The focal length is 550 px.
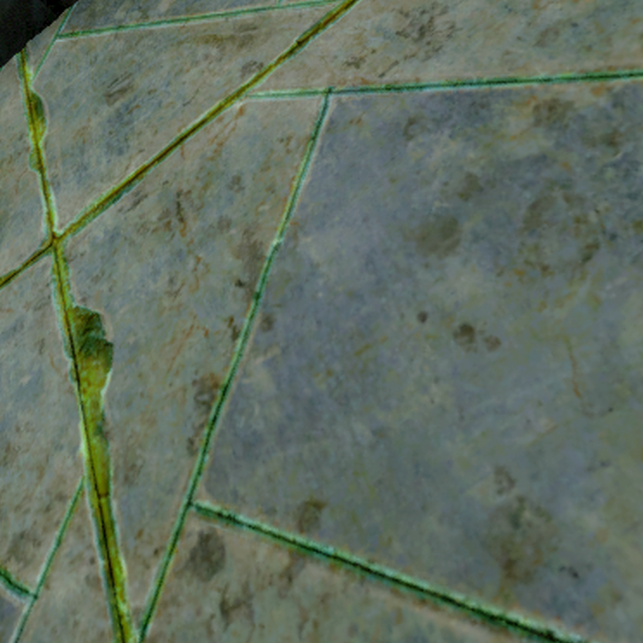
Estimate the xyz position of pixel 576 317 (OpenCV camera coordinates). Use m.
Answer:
(0.29, 0.00, 0.59)

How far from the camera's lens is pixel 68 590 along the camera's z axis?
794 millimetres

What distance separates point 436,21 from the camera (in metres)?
0.86

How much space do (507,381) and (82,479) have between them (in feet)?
2.05

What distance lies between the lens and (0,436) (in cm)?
98

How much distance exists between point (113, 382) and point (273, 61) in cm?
62

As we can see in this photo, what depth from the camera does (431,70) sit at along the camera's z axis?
2.71 ft

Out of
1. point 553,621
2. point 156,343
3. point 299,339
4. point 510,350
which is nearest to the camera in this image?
point 553,621

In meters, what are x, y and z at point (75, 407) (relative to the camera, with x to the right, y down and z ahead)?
(-0.37, 0.13, 0.92)

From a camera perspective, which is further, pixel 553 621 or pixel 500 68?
pixel 500 68

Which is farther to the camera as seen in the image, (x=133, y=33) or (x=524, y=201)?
(x=133, y=33)

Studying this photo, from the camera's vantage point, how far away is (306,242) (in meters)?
0.82

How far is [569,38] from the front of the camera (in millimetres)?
724

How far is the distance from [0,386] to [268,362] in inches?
21.0

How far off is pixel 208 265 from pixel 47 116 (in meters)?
0.69

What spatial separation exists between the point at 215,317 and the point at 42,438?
1.11 ft

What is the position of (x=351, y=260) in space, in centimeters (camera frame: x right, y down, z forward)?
(5, -9, 77)

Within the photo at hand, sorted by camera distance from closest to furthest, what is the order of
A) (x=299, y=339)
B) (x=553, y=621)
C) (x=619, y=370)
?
(x=553, y=621)
(x=619, y=370)
(x=299, y=339)

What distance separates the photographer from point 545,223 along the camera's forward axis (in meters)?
0.64

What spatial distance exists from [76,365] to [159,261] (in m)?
0.21

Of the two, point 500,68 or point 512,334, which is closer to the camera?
point 512,334

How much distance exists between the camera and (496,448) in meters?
0.58

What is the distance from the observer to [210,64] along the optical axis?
3.61 feet
